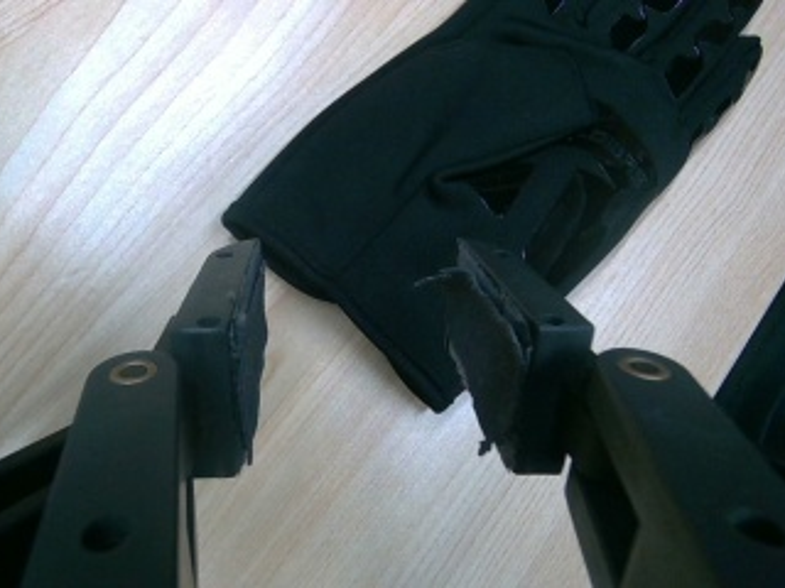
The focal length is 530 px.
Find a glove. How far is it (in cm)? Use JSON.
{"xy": [509, 140], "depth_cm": 17.5}
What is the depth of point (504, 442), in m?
0.089
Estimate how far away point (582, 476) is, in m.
0.076
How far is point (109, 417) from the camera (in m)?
0.065
